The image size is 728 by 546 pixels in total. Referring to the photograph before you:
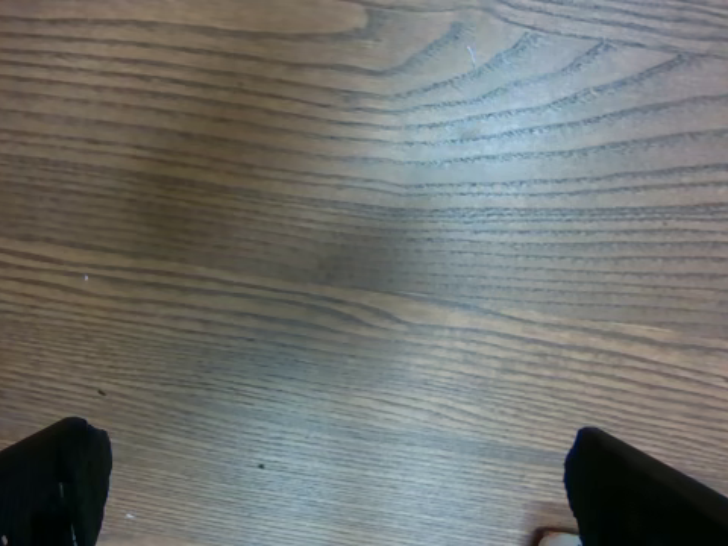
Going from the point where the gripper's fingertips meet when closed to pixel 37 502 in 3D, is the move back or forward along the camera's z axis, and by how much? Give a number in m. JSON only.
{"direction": "back", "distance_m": 0.020}

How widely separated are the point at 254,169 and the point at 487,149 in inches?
4.11

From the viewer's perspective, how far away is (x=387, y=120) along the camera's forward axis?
0.217 metres

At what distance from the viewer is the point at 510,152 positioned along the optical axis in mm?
222

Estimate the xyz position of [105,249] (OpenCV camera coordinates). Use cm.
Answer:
(-12.4, -1.1, 22.8)

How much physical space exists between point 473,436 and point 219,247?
159 mm

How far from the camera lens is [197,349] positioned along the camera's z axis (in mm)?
241

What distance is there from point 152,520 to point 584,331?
0.251m

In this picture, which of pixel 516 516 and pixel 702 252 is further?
pixel 516 516

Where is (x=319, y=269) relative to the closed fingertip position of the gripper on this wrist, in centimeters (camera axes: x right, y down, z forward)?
(-1.4, -3.6, 13.8)

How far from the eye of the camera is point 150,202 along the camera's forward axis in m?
0.223

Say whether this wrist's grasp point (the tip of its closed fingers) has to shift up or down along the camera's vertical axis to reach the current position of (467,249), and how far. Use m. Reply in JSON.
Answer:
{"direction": "up", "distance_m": 0.045}

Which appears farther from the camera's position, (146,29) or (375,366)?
(375,366)

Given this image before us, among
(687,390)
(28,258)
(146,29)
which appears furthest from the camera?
(687,390)

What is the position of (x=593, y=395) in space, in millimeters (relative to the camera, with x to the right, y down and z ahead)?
(114, 61, 252)

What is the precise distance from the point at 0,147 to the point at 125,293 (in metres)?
0.087

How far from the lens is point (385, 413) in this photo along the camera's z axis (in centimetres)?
25.2

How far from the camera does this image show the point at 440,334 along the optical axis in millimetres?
242

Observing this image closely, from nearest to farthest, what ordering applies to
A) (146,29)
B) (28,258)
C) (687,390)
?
(146,29) → (28,258) → (687,390)

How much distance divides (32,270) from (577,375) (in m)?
0.272

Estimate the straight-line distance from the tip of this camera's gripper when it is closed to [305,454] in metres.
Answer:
0.175

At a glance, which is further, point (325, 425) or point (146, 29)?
point (325, 425)

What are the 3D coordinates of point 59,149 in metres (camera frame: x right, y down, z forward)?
(-0.139, -0.057, 0.216)

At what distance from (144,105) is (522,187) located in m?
0.172

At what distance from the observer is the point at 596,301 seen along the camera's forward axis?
240 millimetres

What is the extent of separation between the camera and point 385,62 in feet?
0.693

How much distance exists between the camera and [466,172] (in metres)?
0.223
